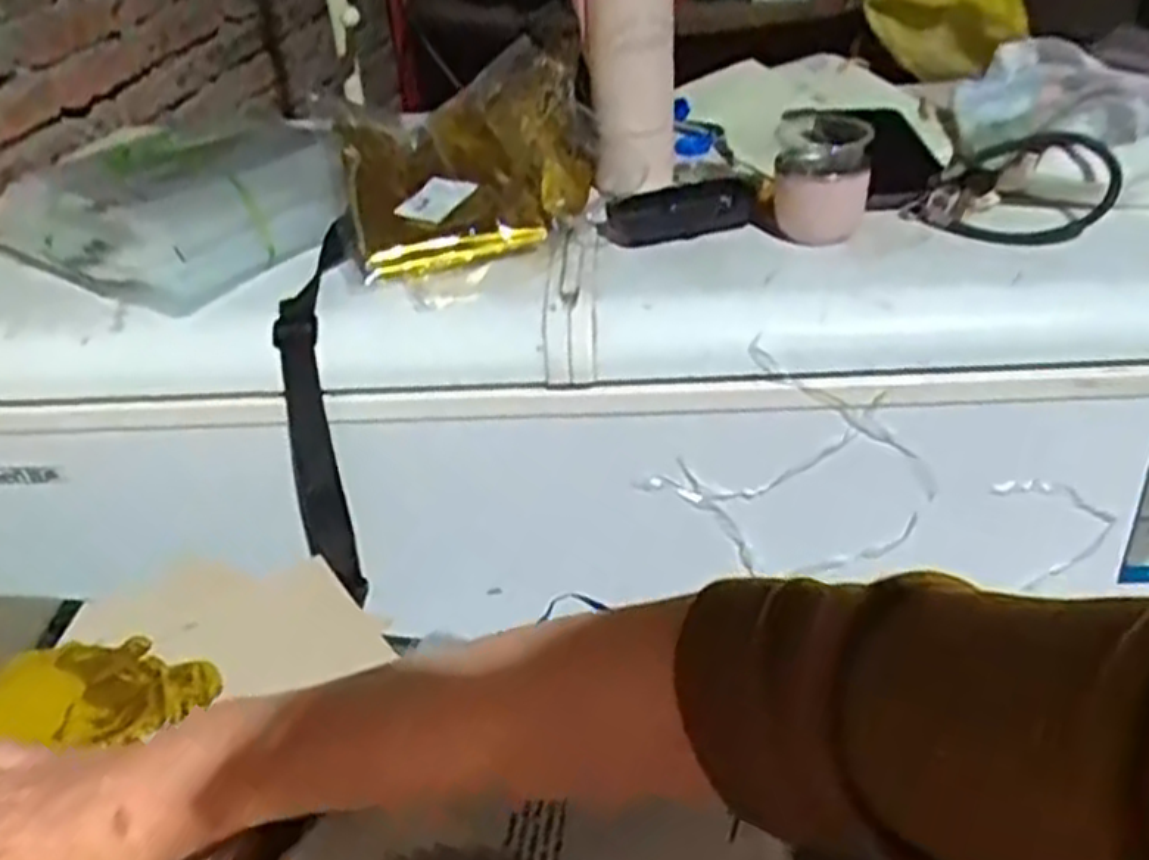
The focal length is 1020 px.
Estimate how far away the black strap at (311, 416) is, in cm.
75.6
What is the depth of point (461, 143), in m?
0.721
